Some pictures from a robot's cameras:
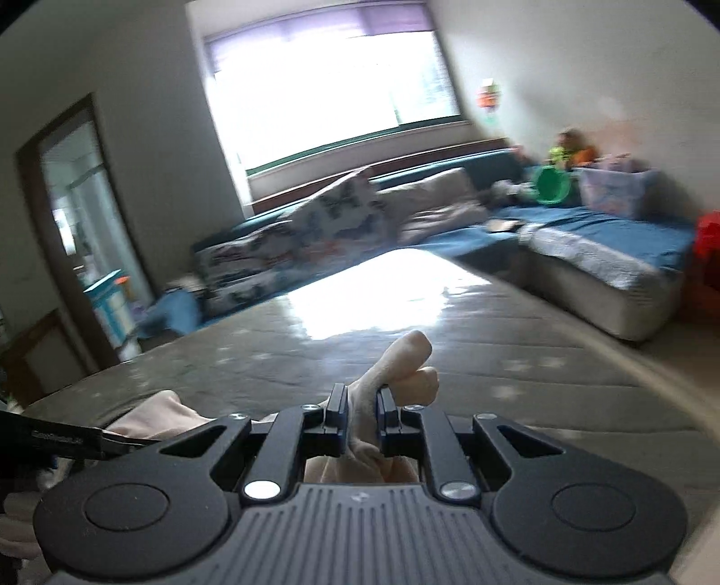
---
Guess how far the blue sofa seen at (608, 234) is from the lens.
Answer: About 113 centimeters
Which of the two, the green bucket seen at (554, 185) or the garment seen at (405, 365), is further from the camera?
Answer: The green bucket
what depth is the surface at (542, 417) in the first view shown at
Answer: About 24 centimeters
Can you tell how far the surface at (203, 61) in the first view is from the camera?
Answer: About 157 centimeters
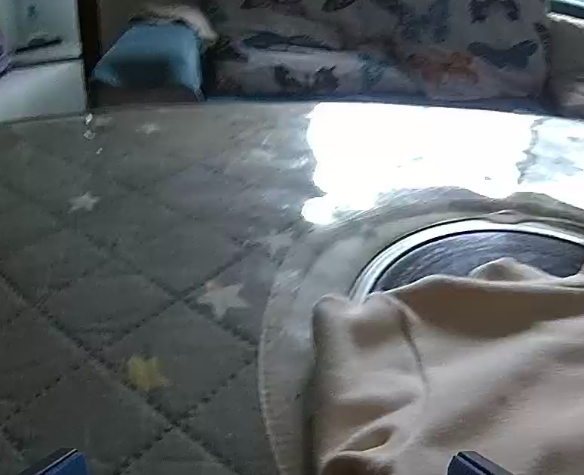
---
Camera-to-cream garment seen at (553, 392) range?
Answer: About 20 centimeters
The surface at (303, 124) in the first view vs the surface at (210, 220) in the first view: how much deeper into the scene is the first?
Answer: About 51 centimeters
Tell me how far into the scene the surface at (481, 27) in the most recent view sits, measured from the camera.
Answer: About 168 centimeters
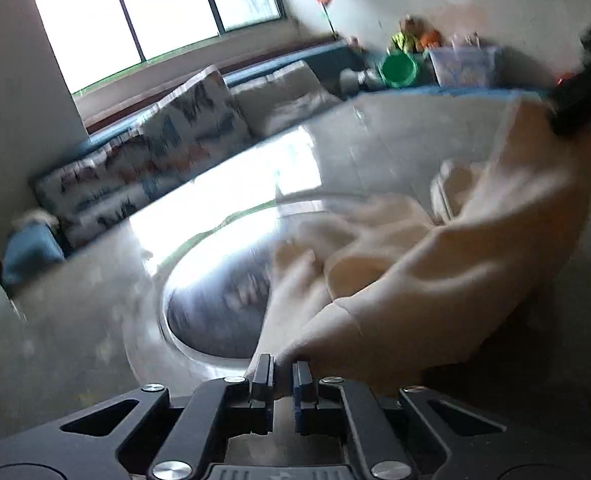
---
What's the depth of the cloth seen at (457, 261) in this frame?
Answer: About 17 centimeters
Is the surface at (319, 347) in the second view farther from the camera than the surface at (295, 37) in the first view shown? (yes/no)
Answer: No
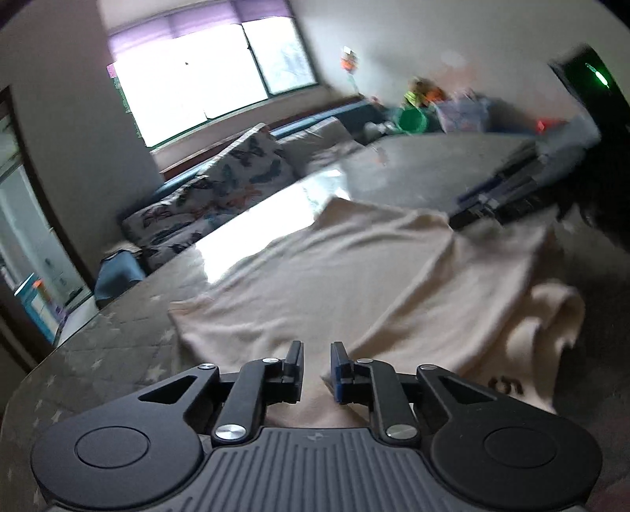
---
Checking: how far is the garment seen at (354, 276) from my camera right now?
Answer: About 28 centimeters
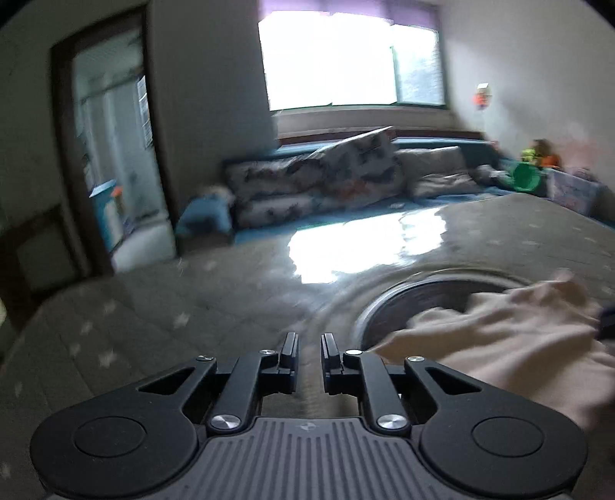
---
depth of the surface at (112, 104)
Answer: About 282 centimeters
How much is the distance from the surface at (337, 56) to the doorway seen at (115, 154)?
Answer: About 309 centimeters
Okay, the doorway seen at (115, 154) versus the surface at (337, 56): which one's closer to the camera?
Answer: The surface at (337, 56)
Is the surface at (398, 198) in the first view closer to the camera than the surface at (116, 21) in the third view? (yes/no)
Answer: Yes
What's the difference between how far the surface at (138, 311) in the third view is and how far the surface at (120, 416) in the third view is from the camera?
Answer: About 27 centimeters
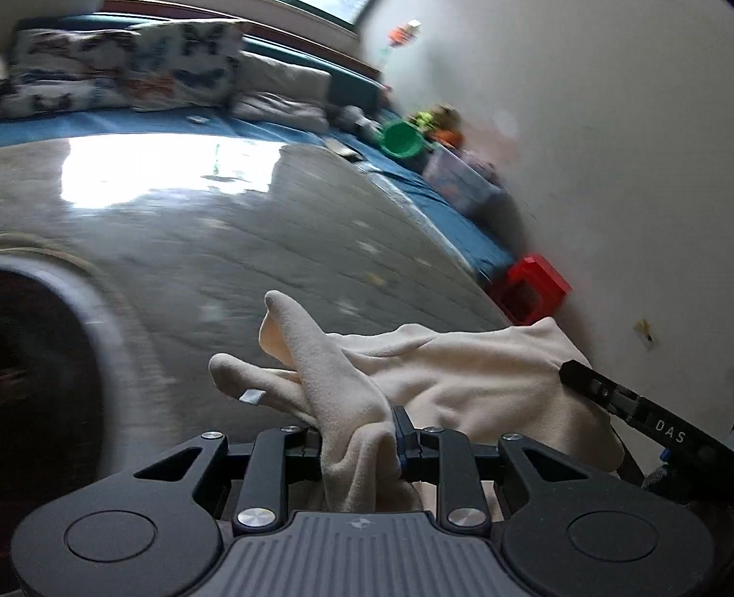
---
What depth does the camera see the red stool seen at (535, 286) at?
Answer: About 157 centimeters
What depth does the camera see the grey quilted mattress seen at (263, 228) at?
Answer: About 37 centimeters
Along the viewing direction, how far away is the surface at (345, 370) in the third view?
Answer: About 16 centimeters
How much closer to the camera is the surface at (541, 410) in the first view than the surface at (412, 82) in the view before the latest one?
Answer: 214 centimeters
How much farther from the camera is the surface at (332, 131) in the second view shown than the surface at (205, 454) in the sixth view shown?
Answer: 39 centimeters
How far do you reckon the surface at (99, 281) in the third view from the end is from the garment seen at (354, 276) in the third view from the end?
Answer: About 127 centimeters
